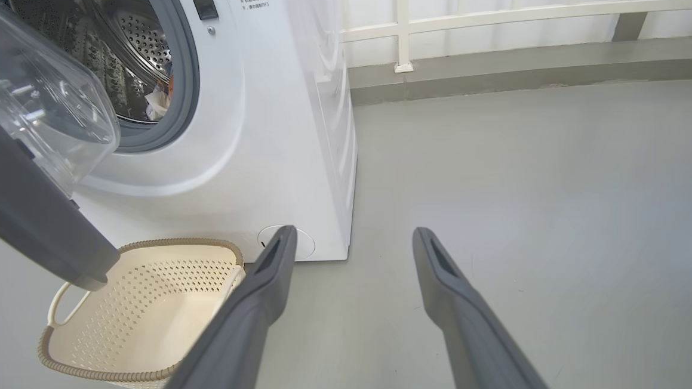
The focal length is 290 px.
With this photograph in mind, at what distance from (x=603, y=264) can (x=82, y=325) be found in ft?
2.860

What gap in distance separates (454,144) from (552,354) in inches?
22.76

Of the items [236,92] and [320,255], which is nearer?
[236,92]

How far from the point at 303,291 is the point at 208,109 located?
347mm

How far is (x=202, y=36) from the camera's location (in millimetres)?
325

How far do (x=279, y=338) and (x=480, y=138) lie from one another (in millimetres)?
742

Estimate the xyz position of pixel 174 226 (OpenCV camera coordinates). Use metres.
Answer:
(-0.310, 0.058, 0.527)

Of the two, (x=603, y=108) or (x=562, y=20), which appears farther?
(x=562, y=20)

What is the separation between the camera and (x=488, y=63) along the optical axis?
42.10 inches

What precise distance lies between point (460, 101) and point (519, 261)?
703 mm

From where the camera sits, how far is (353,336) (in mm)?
465

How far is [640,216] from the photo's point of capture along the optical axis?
0.553 metres

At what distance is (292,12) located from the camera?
0.300m

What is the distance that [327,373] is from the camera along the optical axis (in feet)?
1.412

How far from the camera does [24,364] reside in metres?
0.516

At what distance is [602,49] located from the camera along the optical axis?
3.354 feet

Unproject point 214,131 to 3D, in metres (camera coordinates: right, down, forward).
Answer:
(-0.186, -0.089, 0.409)

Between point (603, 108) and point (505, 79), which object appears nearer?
point (603, 108)

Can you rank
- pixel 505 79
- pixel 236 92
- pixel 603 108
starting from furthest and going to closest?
pixel 505 79
pixel 603 108
pixel 236 92

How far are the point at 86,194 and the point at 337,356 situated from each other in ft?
1.633

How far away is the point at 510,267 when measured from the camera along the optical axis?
0.518 m

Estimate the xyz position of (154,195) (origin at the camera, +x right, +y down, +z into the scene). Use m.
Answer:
(-0.317, 0.003, 0.481)

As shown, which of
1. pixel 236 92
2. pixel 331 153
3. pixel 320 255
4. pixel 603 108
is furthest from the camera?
pixel 603 108
